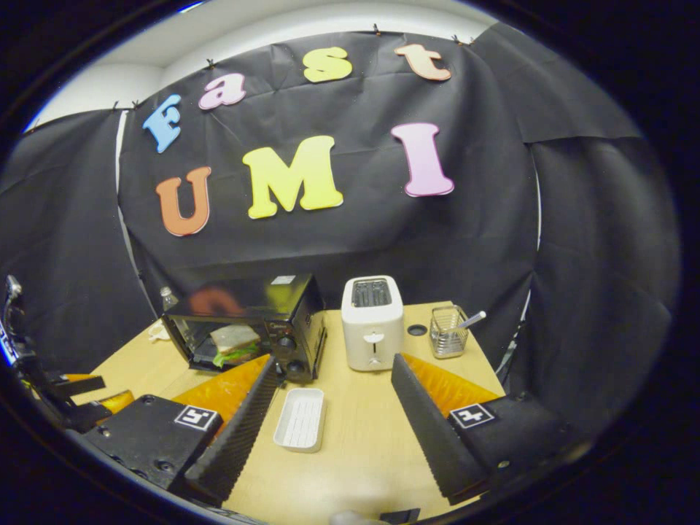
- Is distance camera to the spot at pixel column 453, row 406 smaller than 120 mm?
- Yes
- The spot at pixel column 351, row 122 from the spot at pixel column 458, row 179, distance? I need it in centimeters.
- About 42.6 cm
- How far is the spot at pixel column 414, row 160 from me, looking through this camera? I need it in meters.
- About 0.682 m
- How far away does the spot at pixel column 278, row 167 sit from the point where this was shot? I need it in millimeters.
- About 753 mm
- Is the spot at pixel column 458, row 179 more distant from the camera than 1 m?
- No
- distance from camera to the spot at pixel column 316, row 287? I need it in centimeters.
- About 57.7 cm
